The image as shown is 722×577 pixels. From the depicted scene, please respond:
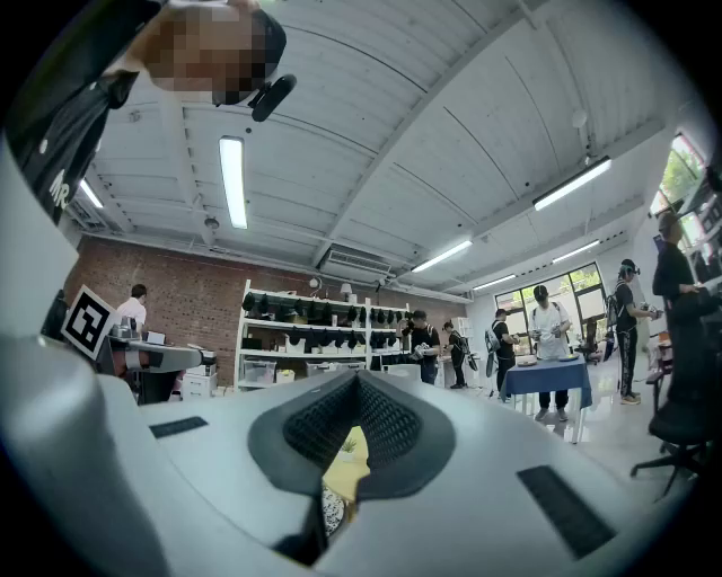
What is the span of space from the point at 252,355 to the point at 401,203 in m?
3.103

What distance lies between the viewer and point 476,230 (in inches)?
95.35

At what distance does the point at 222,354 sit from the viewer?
2281 millimetres

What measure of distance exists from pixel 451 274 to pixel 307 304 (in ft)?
12.834

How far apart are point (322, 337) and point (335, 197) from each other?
2.032 m

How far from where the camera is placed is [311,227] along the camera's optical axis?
8.586ft

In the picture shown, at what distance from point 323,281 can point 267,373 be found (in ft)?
6.967

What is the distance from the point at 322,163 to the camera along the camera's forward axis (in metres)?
1.596

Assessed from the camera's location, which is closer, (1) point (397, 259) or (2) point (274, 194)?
(2) point (274, 194)

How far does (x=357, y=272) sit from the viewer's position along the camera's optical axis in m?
3.530

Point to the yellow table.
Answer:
(339, 479)

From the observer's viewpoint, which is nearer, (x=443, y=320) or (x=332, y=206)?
(x=332, y=206)

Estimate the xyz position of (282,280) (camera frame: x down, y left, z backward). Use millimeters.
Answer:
(-141, 1512, -3212)

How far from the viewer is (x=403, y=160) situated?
1.552 m

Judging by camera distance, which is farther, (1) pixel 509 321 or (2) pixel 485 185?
(1) pixel 509 321

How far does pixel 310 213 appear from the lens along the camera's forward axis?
7.650 ft

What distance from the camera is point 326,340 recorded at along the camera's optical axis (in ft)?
8.344

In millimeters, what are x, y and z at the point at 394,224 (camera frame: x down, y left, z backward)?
(-993, -561, -2590)
